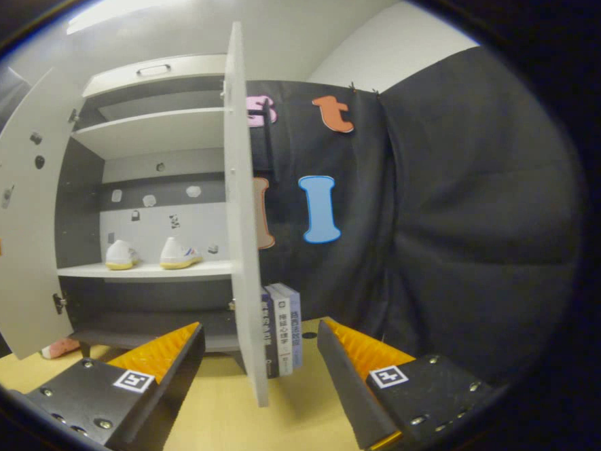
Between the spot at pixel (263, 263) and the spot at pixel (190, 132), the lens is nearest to the spot at pixel (190, 132).
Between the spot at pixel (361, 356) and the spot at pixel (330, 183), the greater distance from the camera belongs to the spot at pixel (330, 183).
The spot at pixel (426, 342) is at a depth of 771 millimeters.
